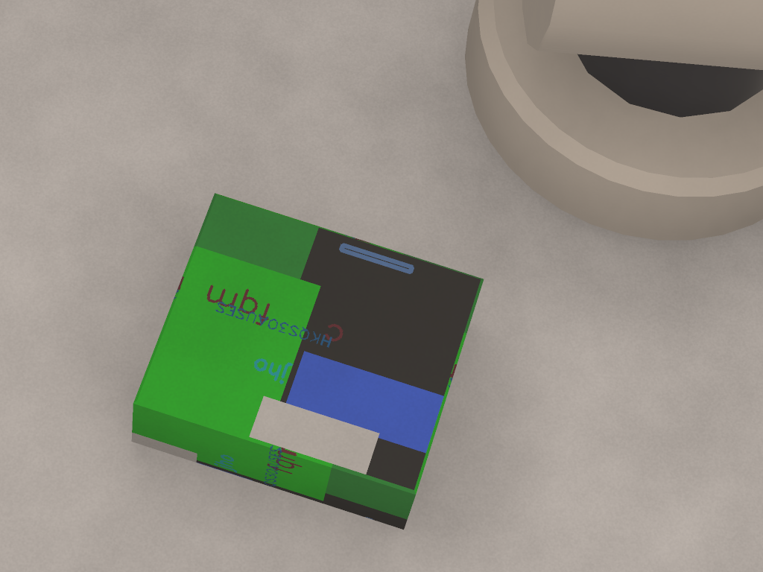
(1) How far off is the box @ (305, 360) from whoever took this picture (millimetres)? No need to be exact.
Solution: Approximately 630 mm.
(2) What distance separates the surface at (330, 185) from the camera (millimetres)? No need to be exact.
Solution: Approximately 688 mm.
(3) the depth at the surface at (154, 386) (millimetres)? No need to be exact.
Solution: Approximately 622 mm.
